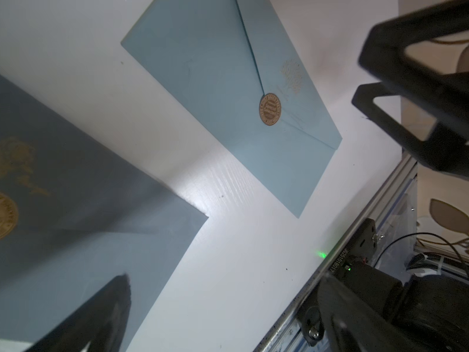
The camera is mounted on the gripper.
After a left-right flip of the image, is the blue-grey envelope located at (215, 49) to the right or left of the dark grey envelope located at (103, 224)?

left

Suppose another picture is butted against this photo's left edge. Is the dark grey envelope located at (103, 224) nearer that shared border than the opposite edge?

yes

